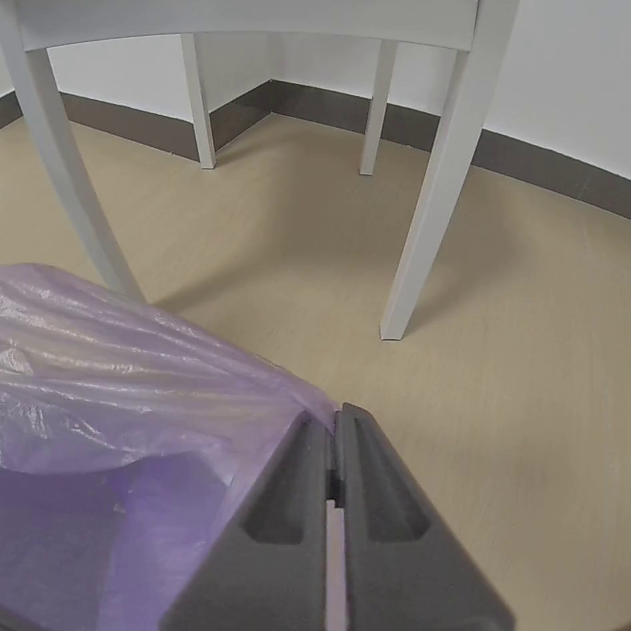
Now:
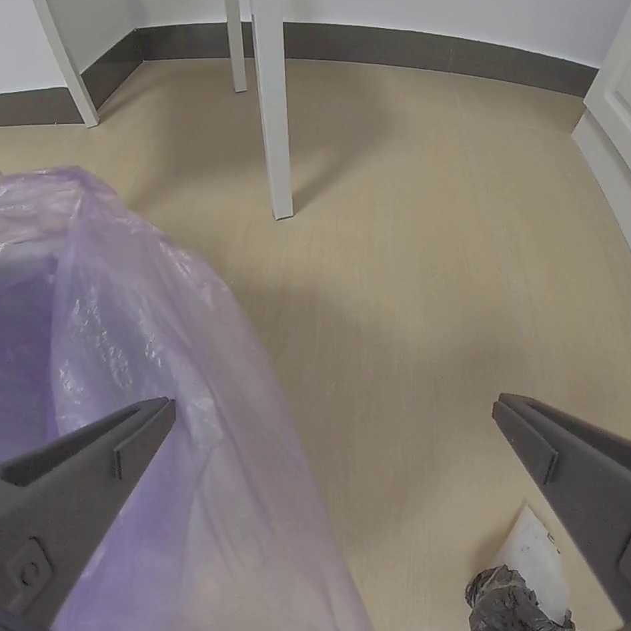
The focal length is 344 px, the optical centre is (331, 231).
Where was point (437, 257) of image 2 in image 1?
[542, 424]
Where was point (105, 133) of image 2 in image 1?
[218, 179]
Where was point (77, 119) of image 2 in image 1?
[194, 157]
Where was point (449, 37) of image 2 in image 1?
[588, 164]
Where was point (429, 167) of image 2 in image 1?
[550, 314]
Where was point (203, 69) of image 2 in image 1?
[331, 139]
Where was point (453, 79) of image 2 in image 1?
[582, 209]
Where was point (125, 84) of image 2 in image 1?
[250, 131]
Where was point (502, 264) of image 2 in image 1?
[604, 444]
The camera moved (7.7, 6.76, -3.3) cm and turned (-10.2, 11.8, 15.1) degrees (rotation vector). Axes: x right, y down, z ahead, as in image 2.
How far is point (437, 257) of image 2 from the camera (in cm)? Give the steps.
In image 1: (542, 424)
Lens distortion: too large to triangulate
Estimated depth: about 46.1 cm
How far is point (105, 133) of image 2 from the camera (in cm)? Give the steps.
In image 1: (218, 179)
Lens distortion: too large to triangulate
Estimated depth: about 61.0 cm
